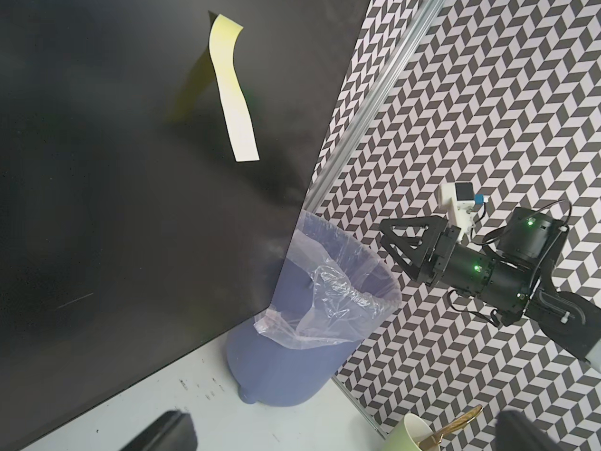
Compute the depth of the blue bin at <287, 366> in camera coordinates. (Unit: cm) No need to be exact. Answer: 50 cm.
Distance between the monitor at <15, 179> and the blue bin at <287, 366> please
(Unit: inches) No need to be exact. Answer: 17 in.
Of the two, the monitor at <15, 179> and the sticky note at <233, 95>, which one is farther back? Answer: The sticky note.
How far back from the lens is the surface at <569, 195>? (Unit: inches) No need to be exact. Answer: 22 in.
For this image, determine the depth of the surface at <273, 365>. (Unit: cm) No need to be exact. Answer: 50 cm.
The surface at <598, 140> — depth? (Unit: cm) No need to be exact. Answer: 54 cm.
